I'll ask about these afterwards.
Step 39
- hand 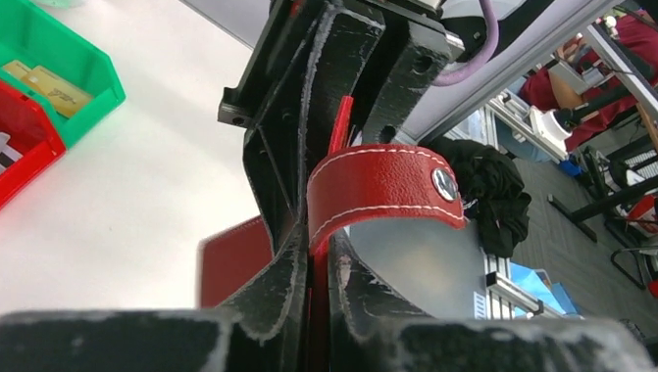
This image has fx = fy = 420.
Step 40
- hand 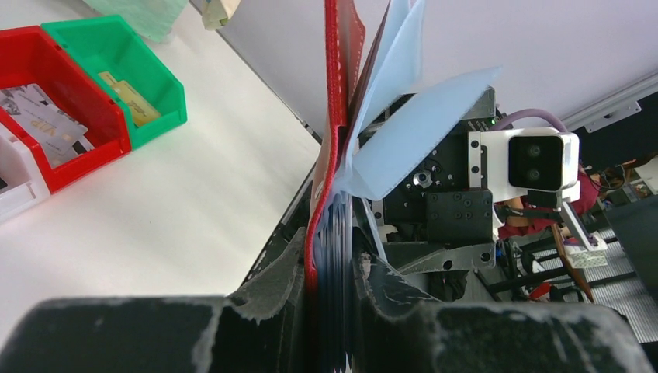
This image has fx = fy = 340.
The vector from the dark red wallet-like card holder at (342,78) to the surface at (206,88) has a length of 26.5 in.
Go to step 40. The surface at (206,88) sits 27.2 in from the camera.
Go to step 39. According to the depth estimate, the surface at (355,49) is 6.1 in from the camera.
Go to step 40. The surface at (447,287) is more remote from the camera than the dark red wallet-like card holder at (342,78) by 34.4 in.
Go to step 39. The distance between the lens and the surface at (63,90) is 22.1 in.
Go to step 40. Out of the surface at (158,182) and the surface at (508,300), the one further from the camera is the surface at (508,300).
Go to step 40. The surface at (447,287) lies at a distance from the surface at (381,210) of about 31.3 in.
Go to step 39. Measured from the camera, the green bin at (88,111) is 20.8 in away.
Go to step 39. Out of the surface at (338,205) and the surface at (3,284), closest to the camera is the surface at (338,205).
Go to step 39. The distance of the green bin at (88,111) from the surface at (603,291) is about 143.0 in.
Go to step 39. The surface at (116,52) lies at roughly 25.5 in from the camera.
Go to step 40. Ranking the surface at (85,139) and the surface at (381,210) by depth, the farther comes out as the surface at (85,139).
